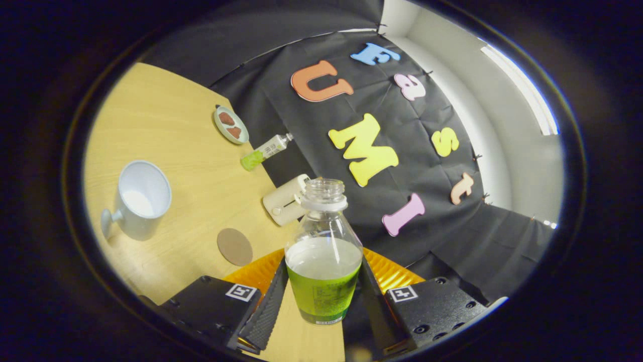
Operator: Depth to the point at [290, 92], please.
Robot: 67.5 cm
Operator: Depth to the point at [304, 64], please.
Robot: 64.1 cm
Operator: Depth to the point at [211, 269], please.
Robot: 19.0 cm
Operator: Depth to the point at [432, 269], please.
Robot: 70.7 cm
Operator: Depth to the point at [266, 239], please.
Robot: 42.9 cm
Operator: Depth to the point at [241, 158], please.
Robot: 51.8 cm
